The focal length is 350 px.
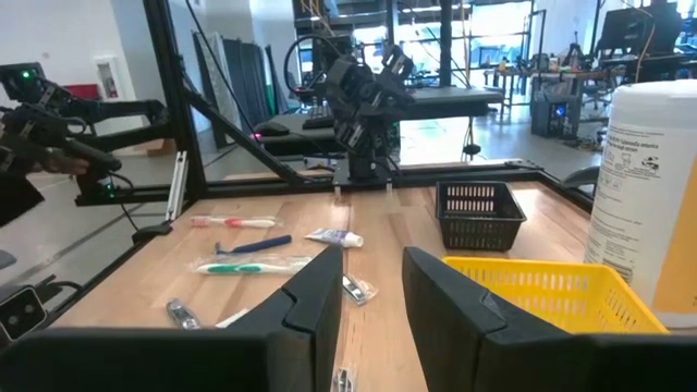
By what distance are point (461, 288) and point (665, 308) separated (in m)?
0.370

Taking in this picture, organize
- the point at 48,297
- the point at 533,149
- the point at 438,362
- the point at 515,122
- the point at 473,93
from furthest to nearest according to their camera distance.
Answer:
the point at 515,122, the point at 533,149, the point at 473,93, the point at 48,297, the point at 438,362

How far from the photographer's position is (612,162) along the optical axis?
0.323 meters

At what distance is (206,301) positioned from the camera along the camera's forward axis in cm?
41.6

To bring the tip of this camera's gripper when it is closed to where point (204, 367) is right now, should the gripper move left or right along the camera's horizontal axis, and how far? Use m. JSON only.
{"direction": "left", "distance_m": 0.024}

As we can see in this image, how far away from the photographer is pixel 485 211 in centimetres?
58.1

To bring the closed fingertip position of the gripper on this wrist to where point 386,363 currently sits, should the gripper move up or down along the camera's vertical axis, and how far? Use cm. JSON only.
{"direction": "down", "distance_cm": 12.7}

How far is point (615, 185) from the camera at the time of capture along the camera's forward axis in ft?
1.059

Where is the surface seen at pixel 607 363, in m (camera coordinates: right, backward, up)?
(0.026, -0.035, -0.016)

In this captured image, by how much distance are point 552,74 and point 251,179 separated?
4.171 m

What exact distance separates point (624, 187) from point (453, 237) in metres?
0.204

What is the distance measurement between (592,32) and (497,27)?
967mm

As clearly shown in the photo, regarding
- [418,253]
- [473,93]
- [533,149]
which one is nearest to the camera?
[418,253]

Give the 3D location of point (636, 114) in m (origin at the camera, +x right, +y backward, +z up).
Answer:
(0.245, -0.294, 0.070)

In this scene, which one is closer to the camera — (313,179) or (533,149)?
(313,179)

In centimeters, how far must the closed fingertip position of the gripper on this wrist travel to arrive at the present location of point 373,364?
24.0

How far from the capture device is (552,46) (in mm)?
3949

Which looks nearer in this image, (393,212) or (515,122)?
(393,212)

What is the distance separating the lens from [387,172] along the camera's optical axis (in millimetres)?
776

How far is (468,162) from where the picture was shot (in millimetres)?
856

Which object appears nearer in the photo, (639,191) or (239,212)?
(639,191)

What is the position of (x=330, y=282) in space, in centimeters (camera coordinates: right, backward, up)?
(-0.3, -7.8, -1.9)

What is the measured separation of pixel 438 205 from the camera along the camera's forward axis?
51.3 cm

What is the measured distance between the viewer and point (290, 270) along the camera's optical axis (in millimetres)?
459

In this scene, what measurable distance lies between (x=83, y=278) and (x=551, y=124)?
456.6 centimetres

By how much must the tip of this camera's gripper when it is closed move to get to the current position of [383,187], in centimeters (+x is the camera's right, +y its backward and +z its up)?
(6.9, -63.4, 4.0)

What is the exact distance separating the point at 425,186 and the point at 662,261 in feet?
1.490
